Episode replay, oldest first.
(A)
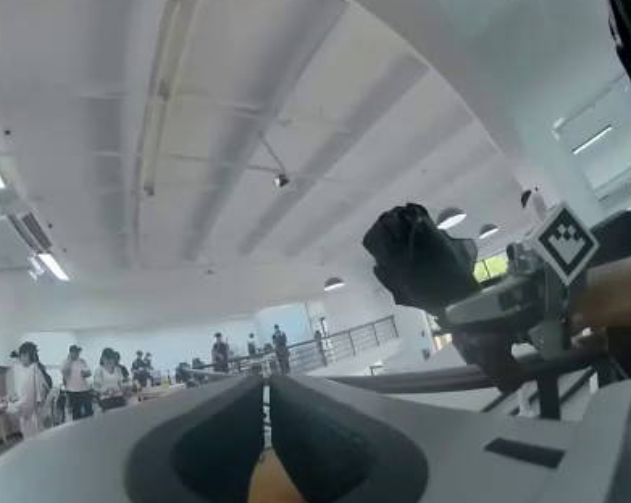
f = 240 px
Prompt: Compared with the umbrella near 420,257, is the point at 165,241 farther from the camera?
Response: Yep

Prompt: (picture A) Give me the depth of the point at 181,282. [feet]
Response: 14.9 feet

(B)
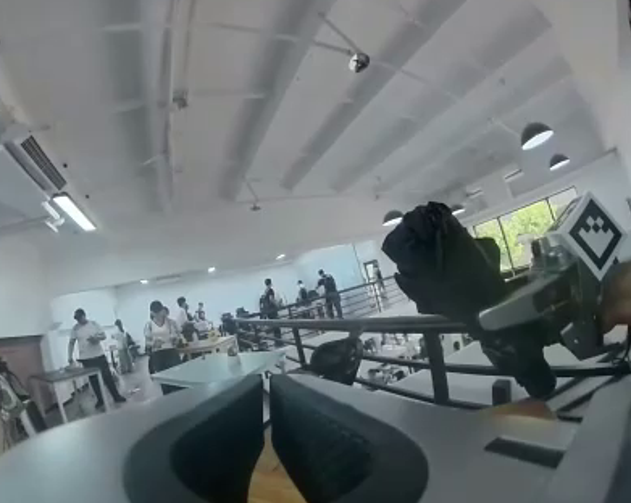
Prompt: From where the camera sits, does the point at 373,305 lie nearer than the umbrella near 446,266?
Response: Nope

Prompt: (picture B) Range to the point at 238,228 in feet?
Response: 14.5 feet

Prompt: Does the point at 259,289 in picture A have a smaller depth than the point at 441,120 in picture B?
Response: Nope

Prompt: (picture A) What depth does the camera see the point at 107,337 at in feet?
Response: 11.8 feet

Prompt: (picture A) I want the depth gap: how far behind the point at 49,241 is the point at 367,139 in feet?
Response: 4.9 feet

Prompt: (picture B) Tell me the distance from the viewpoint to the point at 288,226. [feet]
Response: 15.9 feet

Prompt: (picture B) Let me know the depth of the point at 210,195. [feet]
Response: 13.9 feet

